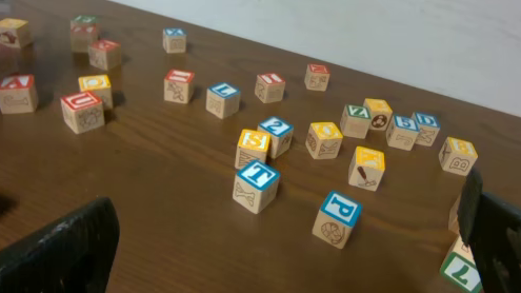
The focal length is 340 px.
**Which side of the pale block at 258,177 needs a block so the cube at 14,89 can't slide sideways into it, right or left, from the camera's view?**
left

**Suppose the cube at 14,89 gets towed away from the pale block at 258,177. Which side of the cube at 14,89 is at the front, right or left?**
left

